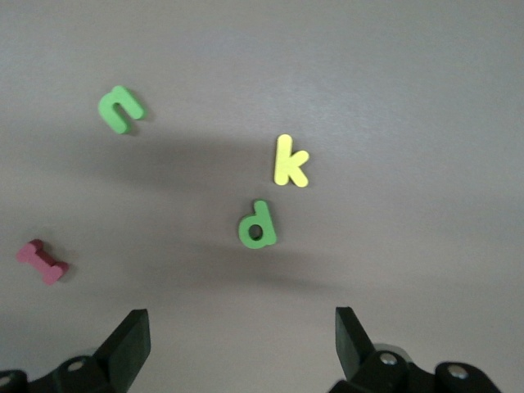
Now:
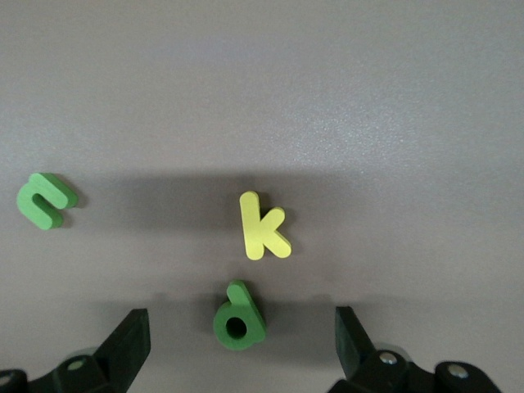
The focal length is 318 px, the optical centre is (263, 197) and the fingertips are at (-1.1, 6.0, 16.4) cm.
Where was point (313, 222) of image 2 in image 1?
[327, 165]
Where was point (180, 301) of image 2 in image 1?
[215, 207]
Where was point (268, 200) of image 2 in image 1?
[296, 143]
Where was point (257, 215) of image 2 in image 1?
[288, 153]
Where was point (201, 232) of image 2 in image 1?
[241, 158]
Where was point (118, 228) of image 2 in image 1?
[176, 143]
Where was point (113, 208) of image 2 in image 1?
[175, 127]
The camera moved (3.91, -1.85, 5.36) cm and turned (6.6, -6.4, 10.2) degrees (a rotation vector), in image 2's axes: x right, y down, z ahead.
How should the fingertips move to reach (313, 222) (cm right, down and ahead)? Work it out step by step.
In image 1: (327, 165)
Lens distortion: small
Corrected for the turn = (327, 165) rotated by (-6.6, 6.4, -10.2) degrees = (361, 187)
Shift in x = 361 - 313 = 48 px
Pixels from centre = 361 - 263 = 98 px
Depth = (focal length * move right - pixels from centre * move ahead) / shift = (318 * 3.91 - 98 * 5.36) / 48 = (1243.38 - 525.28) / 48 = 718.1 / 48 = 15.0 cm
Right of the camera = (x - centre x) * depth / focal length = (313 - 263) * 15.0 / 318 = 2.4 cm
Down from the camera = (y - centre y) * depth / focal length = (222 - 197) * 15.0 / 318 = 1.2 cm
From the fingertips = (right, down, depth) - fingertips = (2.4, 1.2, 15.0) - (-1.1, 6.0, 16.4) = (3.5, -4.8, -1.4) cm
Is that point where the fingertips would close? no
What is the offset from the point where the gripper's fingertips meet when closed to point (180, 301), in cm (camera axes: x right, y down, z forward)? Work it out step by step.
In image 1: (215, 207)
Lens distortion: small
Corrected for the turn = (215, 207) rotated by (-6.6, 6.4, -10.2) degrees = (256, 249)
Shift in x = 256 - 180 = 76 px
Pixels from centre = 256 - 263 = -7 px
Depth = (focal length * move right - pixels from centre * move ahead) / shift = (318 * 3.91 - (-7) * 5.36) / 76 = (1243.38 - (-37.52)) / 76 = 1280.9 / 76 = 16.9 cm
Right of the camera = (x - centre x) * depth / focal length = (180 - 263) * 16.9 / 318 = -4.4 cm
Down from the camera = (y - centre y) * depth / focal length = (301 - 197) * 16.9 / 318 = 5.5 cm
From the fingertips = (right, down, depth) - fingertips = (-4.4, 5.5, 16.9) - (-1.1, 6.0, 16.4) = (-3.3, -0.5, 0.5) cm
Is that point where the fingertips would close? maybe
